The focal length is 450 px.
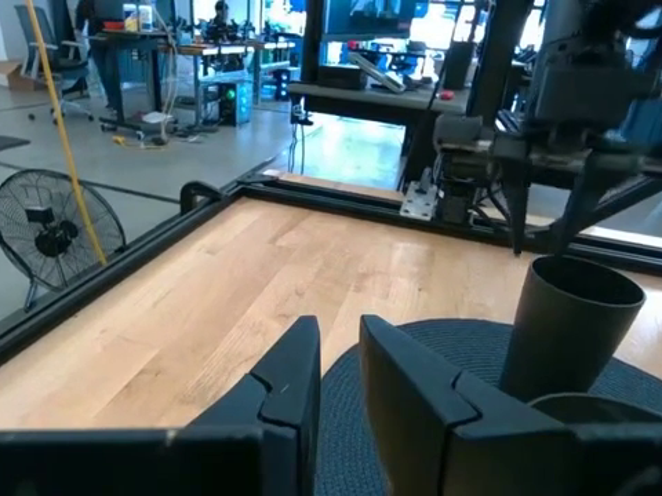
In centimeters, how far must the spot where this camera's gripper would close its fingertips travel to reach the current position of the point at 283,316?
38.7

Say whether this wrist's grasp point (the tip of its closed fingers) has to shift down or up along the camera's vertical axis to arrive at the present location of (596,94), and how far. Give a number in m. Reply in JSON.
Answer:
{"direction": "up", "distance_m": 0.113}

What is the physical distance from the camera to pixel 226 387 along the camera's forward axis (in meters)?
0.38

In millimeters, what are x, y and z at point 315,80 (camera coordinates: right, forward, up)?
(-44, 1198, 448)

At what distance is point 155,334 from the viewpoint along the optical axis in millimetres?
436

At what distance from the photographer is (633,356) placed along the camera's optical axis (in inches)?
19.48

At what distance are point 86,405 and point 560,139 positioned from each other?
16.21 inches

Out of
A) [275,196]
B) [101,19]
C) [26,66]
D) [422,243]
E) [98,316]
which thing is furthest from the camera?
[26,66]

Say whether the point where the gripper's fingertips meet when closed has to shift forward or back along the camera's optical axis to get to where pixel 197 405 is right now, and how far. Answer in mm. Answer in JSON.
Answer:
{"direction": "forward", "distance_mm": 252}

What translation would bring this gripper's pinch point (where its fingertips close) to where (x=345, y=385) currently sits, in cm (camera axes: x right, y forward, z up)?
(1.2, 29.1, -10.3)

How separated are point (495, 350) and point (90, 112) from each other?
5.56 meters

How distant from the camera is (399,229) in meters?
0.74

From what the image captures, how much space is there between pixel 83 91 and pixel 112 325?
5.91 meters

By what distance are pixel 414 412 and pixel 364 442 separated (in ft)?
0.99

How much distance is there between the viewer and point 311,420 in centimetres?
7.4

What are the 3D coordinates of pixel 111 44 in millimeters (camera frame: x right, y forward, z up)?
(-2144, 4179, 1986)

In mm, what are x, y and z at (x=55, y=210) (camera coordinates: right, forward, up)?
(-1071, 1648, 148)

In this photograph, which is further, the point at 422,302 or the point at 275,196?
the point at 275,196

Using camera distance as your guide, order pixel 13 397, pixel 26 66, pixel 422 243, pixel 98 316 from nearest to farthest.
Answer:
pixel 13 397 < pixel 98 316 < pixel 422 243 < pixel 26 66

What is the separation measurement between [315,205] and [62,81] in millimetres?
5806

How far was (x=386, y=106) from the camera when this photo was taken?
113.2 cm

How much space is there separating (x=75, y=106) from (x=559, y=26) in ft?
19.34

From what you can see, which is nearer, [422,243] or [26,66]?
[422,243]

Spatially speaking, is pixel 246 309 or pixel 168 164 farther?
pixel 168 164

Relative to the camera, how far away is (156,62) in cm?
467.4

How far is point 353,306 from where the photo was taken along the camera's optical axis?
1.714ft

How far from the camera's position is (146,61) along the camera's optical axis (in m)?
4.67
